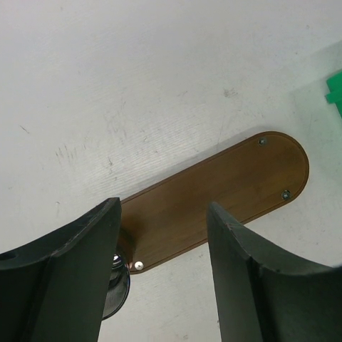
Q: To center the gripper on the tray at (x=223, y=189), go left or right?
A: right
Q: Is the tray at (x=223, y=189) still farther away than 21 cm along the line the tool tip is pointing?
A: no
